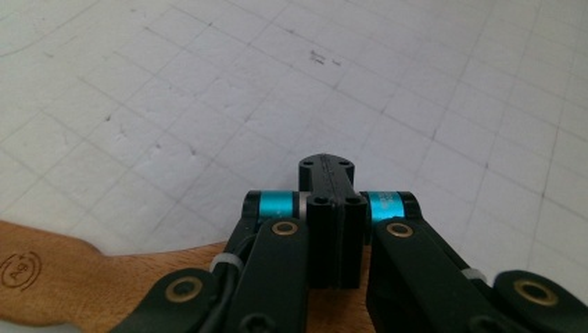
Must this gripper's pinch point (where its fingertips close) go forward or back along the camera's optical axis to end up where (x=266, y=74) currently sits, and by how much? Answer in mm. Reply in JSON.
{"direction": "forward", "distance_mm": 26}

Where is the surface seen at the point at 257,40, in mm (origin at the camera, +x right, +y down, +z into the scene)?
(-18, -62, 148)

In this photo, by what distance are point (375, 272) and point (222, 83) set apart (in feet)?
0.342

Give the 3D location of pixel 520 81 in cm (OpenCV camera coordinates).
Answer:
(11.3, -4.3, 14.9)

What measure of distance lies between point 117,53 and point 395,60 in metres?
0.133

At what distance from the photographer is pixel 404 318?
0.180ft

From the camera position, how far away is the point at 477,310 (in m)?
0.045

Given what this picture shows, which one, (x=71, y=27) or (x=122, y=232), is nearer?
(x=122, y=232)

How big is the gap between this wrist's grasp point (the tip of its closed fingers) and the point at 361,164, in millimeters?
21

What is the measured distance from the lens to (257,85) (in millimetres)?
136

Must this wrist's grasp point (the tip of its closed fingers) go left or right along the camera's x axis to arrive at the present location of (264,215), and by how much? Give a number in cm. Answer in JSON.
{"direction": "left", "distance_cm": 1.7}

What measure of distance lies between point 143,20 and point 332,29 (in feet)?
0.311

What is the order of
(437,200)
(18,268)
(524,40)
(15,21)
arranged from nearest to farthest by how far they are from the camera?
(18,268), (437,200), (15,21), (524,40)

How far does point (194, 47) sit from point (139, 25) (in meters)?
0.032

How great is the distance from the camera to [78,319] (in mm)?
77

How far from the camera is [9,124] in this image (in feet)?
0.389

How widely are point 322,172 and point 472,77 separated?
11.1cm

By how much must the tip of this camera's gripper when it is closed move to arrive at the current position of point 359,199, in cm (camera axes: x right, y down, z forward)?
(0.6, 0.0, -4.1)

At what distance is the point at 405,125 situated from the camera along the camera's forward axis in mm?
132

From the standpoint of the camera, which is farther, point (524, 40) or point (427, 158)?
point (524, 40)

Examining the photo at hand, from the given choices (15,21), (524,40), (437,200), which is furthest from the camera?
(524,40)

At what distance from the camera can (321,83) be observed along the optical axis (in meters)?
0.139

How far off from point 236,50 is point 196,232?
0.288 feet

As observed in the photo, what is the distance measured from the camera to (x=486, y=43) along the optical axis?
0.522 ft

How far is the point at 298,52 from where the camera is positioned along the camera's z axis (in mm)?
147

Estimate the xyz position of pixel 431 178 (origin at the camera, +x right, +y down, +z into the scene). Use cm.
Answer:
(5.6, 0.5, 12.2)
